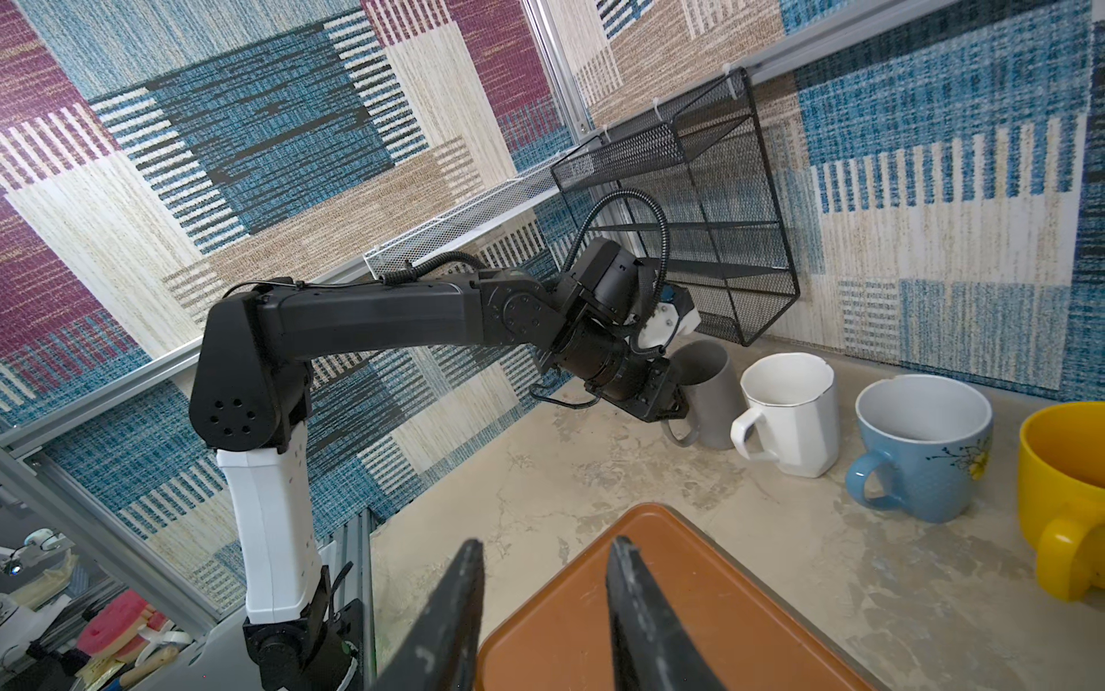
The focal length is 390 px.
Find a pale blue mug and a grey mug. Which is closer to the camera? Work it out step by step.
Pale blue mug: pixel (926, 418), depth: about 35.1 cm
Grey mug: pixel (715, 392), depth: about 45.9 cm
Comparison: 35.1 < 45.9
Closer: pale blue mug
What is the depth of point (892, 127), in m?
0.41
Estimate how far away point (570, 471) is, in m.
0.60
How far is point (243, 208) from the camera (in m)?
0.61
